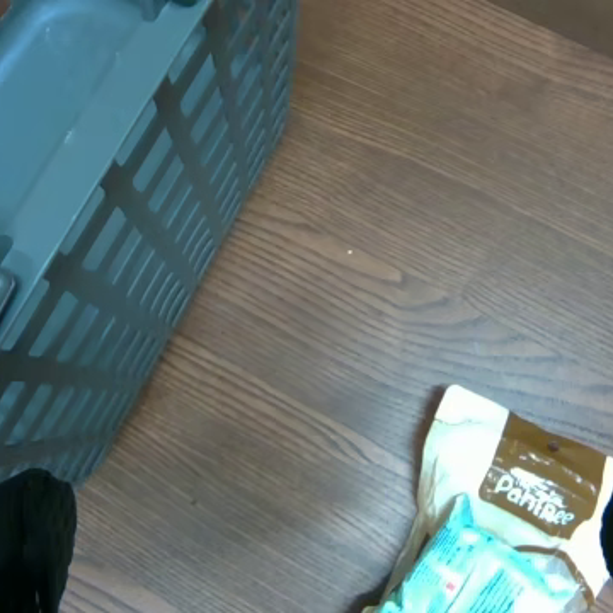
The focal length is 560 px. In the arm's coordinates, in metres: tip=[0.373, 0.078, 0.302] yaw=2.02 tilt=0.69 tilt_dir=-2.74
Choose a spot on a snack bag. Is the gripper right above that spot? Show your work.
Snack bag: at (518, 484)
Where the gripper would land: (314, 452)
Error right in the image ~ 0.129 m
Error up in the image ~ -0.018 m
Image right, in the arm's axes = (cos(yaw), sin(yaw)) = (cos(2.02), sin(2.02)) = (-0.434, 0.901)
Image up, in the arm's axes = (-sin(yaw), cos(yaw)) = (-0.901, -0.434)
Move = error right * image right + error up * image up = 0.129 * (-0.434, 0.901) + (-0.018) * (-0.901, -0.434) = (-0.040, 0.124) m
Target = tip + move = (0.373, 0.078) + (-0.040, 0.124) = (0.333, 0.202) m
Distance to move = sqrt((-0.040)**2 + 0.124**2) = 0.130 m
Lined up (within 0.02 m)? 0.130 >= 0.02, so no
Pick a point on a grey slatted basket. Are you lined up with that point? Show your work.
Grey slatted basket: at (33, 138)
Where the gripper would land: (314, 452)
Error right in the image ~ -0.218 m
Error up in the image ~ 0.231 m
Image right, in the arm's axes = (cos(yaw), sin(yaw)) = (cos(2.02), sin(2.02)) = (-0.434, 0.901)
Image up, in the arm's axes = (-sin(yaw), cos(yaw)) = (-0.901, -0.434)
Move = error right * image right + error up * image up = -0.218 * (-0.434, 0.901) + 0.231 * (-0.901, -0.434) = (-0.114, -0.297) m
Target = tip + move = (0.373, 0.078) + (-0.114, -0.297) = (0.259, -0.219) m
Distance to move = sqrt((-0.114)**2 + (-0.297)**2) = 0.318 m
Lined up (within 0.02 m)? 0.318 >= 0.02, so no
